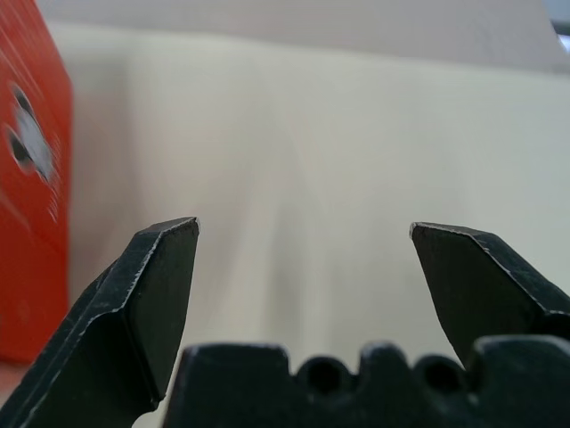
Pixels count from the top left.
Need depth of the surface at <288, 316> from the camera.
[A] 16.7cm
[B] 8.9cm
A
Guess how far the surface at <53, 196> is from the lens.
[A] 29.7cm
[B] 16.9cm
[C] 52.2cm
[D] 9.6cm
B
Between the surface at <280, 212> and the surface at <58, 69>, how far is it?
[A] 14.8cm
[B] 26.2cm
A
Tell me how far into the scene the surface at <58, 69> sits, measured from the camera.
[A] 19.4cm
[B] 60.1cm
[C] 34.2cm
[D] 105.7cm
A
Quick one: the surface at <280, 212> or the surface at <32, 158>, which is farther out from the camera?
[A] the surface at <280, 212>
[B] the surface at <32, 158>
A
Tell me the distance from the viewpoint to the surface at <462, 270>.
[A] 7.8cm
[B] 22.2cm
[C] 15.7cm
[D] 11.0cm
A
